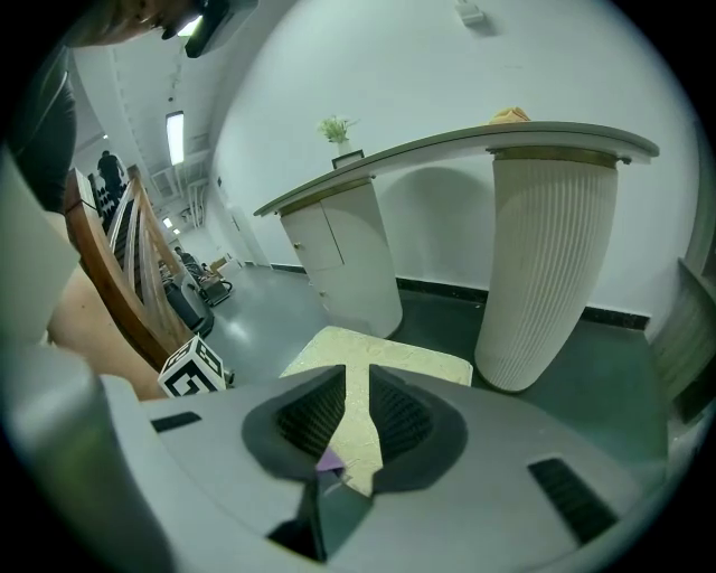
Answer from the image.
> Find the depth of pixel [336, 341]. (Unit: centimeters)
37.0 centimeters.
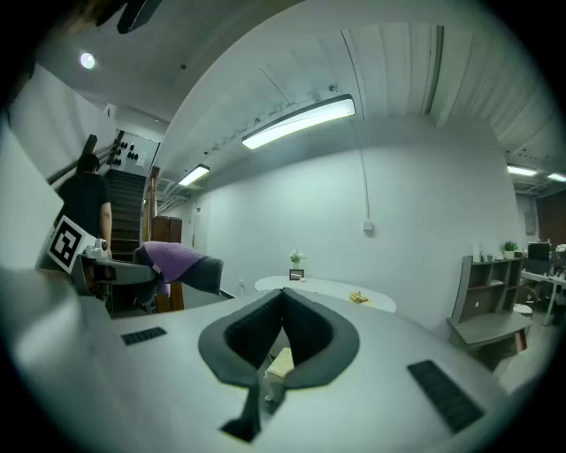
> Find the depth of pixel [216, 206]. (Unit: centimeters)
261.2 centimeters.
